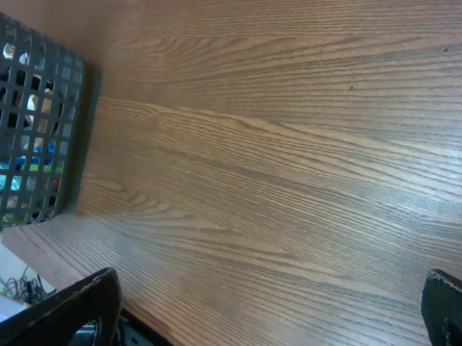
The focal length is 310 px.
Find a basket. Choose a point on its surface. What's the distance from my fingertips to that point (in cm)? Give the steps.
Where the fingertips would meet: at (268, 286), depth: about 9.5 cm
Basket: at (29, 86), depth: about 53.8 cm
Ahead = object depth - fingertip depth = 53.8 - 9.5 = 44.3 cm
Right of the fingertips: about -41.8 cm
Down from the fingertips: about -18.3 cm
Total distance = sqrt(ahead^2 + right^2 + down^2) = sqrt(44.3^2 + (-41.8)^2 + (-18.3)^2) = 63.6 cm
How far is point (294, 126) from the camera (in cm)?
41.7
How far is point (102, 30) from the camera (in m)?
0.682
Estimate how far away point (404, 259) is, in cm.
33.3
